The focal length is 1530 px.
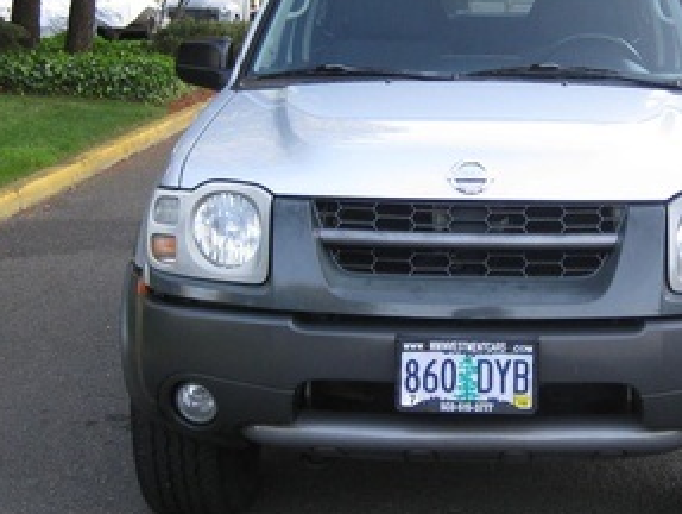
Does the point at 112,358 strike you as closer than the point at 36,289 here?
Yes

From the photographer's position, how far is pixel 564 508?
4.85 metres

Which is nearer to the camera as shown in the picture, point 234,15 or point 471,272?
point 471,272

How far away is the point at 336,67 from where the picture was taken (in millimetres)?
5260

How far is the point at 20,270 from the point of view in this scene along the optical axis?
894 cm

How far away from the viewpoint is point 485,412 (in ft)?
12.9

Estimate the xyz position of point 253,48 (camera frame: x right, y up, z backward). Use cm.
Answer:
(-31, 75, -553)

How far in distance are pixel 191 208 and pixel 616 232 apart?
3.76 feet

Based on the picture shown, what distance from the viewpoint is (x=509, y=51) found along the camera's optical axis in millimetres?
5346

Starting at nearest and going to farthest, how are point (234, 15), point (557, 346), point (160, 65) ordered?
point (557, 346) → point (160, 65) → point (234, 15)

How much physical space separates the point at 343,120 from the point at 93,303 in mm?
3750

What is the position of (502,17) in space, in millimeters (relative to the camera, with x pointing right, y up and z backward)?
(581, 861, -5470)

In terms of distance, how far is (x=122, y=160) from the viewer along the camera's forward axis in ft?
46.1

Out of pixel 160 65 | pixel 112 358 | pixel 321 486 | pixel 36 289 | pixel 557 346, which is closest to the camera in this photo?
pixel 557 346

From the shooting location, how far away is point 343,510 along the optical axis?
15.9ft

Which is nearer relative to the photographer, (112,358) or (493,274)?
(493,274)

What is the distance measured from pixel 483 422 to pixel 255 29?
84.9 inches

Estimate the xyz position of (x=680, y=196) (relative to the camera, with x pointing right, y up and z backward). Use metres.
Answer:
(0.90, 0.16, -3.98)

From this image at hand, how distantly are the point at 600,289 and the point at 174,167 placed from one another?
1242 mm

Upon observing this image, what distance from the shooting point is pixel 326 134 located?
14.4 ft

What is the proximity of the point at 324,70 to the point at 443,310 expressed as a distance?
1.56m

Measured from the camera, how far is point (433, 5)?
552cm

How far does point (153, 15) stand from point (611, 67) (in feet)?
94.4
